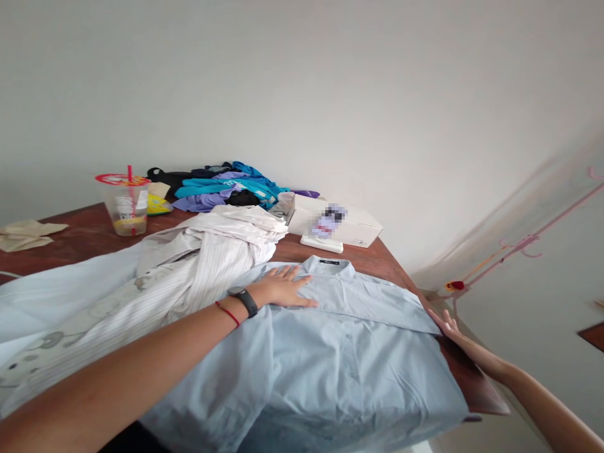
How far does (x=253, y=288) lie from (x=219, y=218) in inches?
10.48

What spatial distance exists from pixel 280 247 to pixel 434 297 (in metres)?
1.823

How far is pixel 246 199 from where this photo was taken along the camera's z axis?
2.484ft

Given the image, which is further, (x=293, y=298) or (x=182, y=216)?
(x=182, y=216)

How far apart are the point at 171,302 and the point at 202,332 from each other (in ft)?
0.277

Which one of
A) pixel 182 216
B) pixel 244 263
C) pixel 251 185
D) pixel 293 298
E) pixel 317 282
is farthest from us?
pixel 251 185

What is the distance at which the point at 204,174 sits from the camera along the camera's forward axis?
2.753 ft

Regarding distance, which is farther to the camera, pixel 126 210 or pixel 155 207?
pixel 155 207

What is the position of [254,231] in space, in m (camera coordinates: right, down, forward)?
(-0.121, 0.017, 0.511)

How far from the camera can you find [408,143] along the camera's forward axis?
101.6 cm

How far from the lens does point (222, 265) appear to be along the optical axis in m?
0.398

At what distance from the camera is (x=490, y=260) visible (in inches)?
46.58

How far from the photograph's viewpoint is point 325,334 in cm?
34.8

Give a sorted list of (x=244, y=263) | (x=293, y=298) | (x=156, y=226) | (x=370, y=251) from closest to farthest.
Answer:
1. (x=293, y=298)
2. (x=244, y=263)
3. (x=156, y=226)
4. (x=370, y=251)

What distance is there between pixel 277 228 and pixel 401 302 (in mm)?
414

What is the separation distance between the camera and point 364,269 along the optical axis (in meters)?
0.619

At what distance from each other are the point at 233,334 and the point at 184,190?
0.632 metres

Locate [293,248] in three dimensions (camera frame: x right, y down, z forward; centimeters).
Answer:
(-2.4, 9.1, 61.9)

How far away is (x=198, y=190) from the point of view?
714mm

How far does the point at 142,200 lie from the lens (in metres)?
0.462

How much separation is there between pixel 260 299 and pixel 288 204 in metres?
0.558

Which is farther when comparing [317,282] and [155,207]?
[155,207]

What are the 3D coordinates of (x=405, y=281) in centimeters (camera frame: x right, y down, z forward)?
(33.4, 23.5, 61.3)
